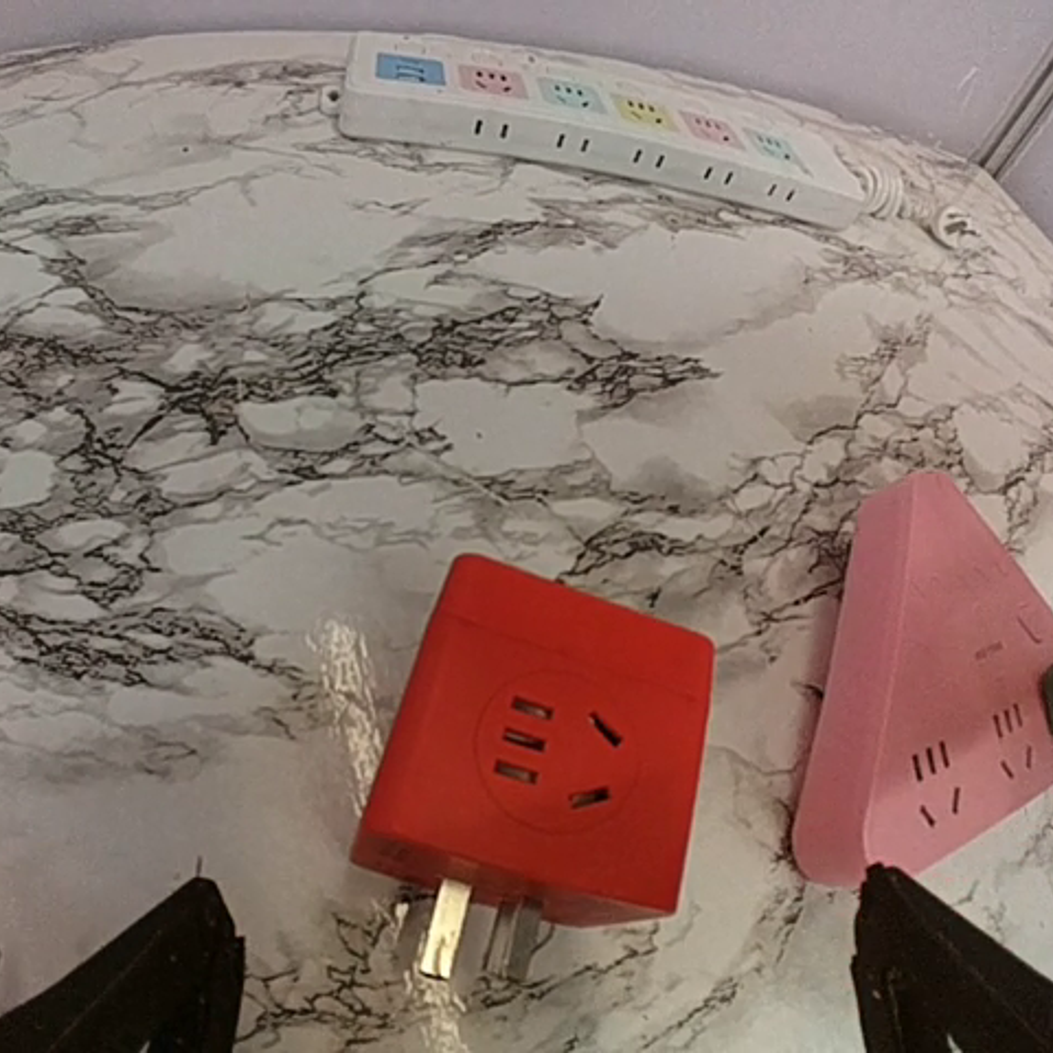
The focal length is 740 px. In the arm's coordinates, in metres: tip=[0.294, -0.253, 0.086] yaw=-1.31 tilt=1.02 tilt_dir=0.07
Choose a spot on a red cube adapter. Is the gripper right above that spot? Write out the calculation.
Red cube adapter: at (536, 757)
Going straight down, the gripper lands at: (472, 936)
Gap right in the picture ≈ 0.004 m
Gap up in the picture ≈ 0.031 m
Picture right, in the arm's axes = (cos(yaw), sin(yaw)) = (cos(-1.31), sin(-1.31)) = (0.258, -0.966)
Picture up, in the arm's axes = (-sin(yaw), cos(yaw)) = (0.966, 0.258)
Move = gap right × picture right + gap up × picture up = 0.004 × (0.258, -0.966) + 0.031 × (0.966, 0.258) = (0.031, 0.004) m
Goal = tip + move = (0.294, -0.253) + (0.031, 0.004) = (0.325, -0.249) m
Length of the move = √(0.031² + 0.004²) = 0.031 m
Lined up (within 0.02 m)? 0.031 ≥ 0.02, so no
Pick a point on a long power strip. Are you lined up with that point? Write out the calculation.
Long power strip: at (604, 128)
Going straight down, the gripper lands at: (472, 936)
Gap right in the picture ≈ 0.050 m
Gap up in the picture ≈ 0.345 m
Picture right, in the arm's axes = (cos(yaw), sin(yaw)) = (cos(-1.31), sin(-1.31)) = (0.258, -0.966)
Picture up, in the arm's axes = (-sin(yaw), cos(yaw)) = (0.966, 0.258)
Move = gap right × picture right + gap up × picture up = 0.050 × (0.258, -0.966) + 0.345 × (0.966, 0.258) = (0.346, 0.041) m
Goal = tip + move = (0.294, -0.253) + (0.346, 0.041) = (0.640, -0.212) m
Length of the move = √(0.346² + 0.041²) = 0.348 m
Lined up (within 0.02 m)? 0.348 ≥ 0.02, so no
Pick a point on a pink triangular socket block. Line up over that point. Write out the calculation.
Pink triangular socket block: at (931, 681)
Going straight down, the gripper lands at: (472, 936)
Gap right in the picture ≈ 0.129 m
Gap up in the picture ≈ 0.063 m
Picture right, in the arm's axes = (cos(yaw), sin(yaw)) = (cos(-1.31), sin(-1.31)) = (0.258, -0.966)
Picture up, in the arm's axes = (-sin(yaw), cos(yaw)) = (0.966, 0.258)
Move = gap right × picture right + gap up × picture up = 0.129 × (0.258, -0.966) + 0.063 × (0.966, 0.258) = (0.094, -0.108) m
Goal = tip + move = (0.294, -0.253) + (0.094, -0.108) = (0.388, -0.361) m
Length of the move = √(0.094² + (-0.108)²) = 0.143 m
Lined up before moving (within 0.02 m)? 0.143 ≥ 0.02, so no
